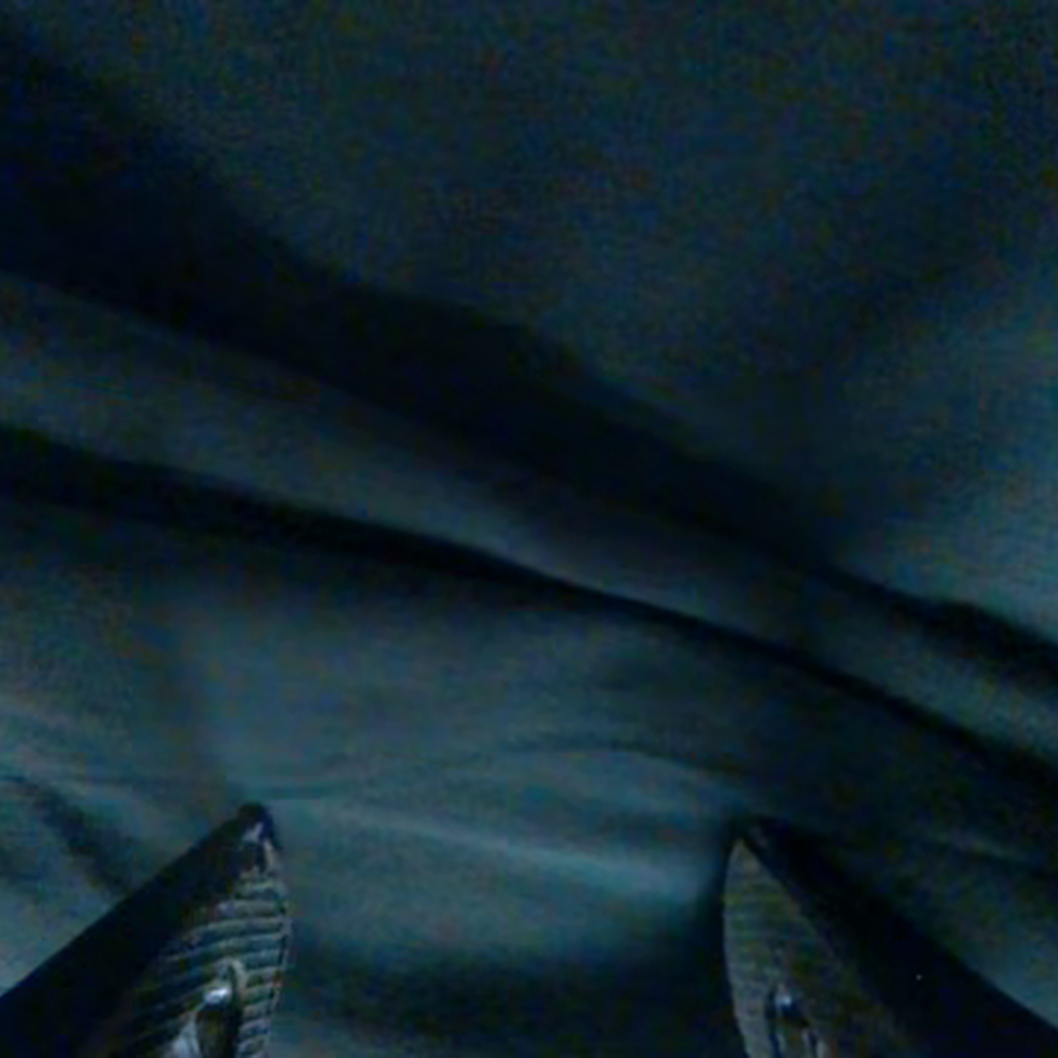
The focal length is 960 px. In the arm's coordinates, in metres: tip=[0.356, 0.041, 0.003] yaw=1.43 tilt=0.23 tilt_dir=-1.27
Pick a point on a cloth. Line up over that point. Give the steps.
Cloth: pixel (539, 436)
Going straight down, the gripper lands at: (508, 838)
Offset right in the image ≈ 0.001 m
Offset up in the image ≈ 0.044 m
Image right, in the arm's axes = (cos(yaw), sin(yaw)) = (cos(1.43), sin(1.43)) = (0.140, 0.990)
Image up, in the arm's axes = (-sin(yaw), cos(yaw)) = (-0.990, 0.140)
Move = offset right × image right + offset up × image up = 0.001 × (0.140, 0.990) + 0.044 × (-0.990, 0.140) = (-0.043, 0.007) m
Target = tip + move = (0.356, 0.041) + (-0.043, 0.007) = (0.313, 0.048) m
Distance to move = √((-0.043)² + 0.007²) = 0.044 m
Lined up to begin with (within 0.02 m)? 0.044 ≥ 0.02, so no
